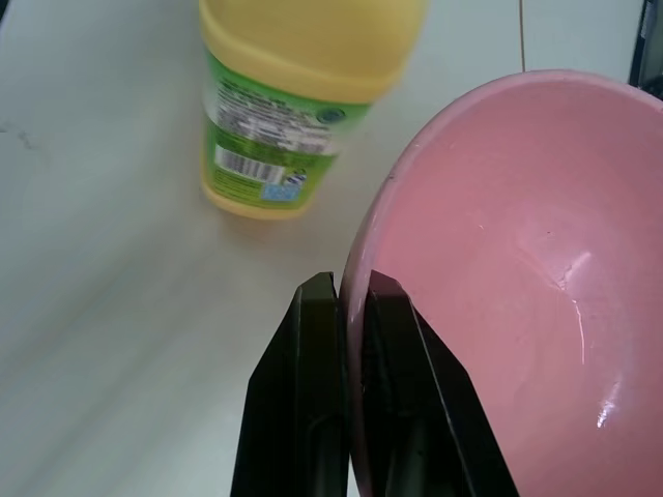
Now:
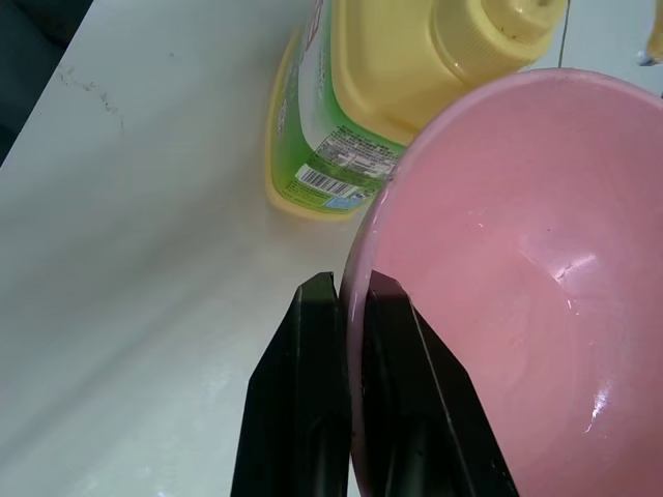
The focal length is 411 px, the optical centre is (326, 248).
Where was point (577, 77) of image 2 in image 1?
moved
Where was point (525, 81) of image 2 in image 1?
moved
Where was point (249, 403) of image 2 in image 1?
on the gripper
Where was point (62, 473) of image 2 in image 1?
out of view
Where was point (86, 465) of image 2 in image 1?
out of view
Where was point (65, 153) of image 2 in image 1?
out of view
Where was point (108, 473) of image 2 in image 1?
out of view
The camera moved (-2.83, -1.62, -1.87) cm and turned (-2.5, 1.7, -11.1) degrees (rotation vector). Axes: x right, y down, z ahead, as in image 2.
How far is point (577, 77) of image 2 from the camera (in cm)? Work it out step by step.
Match in image 1: it moved, so can't triangulate
Estimated depth ≈ 9.6 cm
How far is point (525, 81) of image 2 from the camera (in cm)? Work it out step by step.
Match in image 1: it moved, so can't triangulate
Estimated depth ≈ 9.1 cm
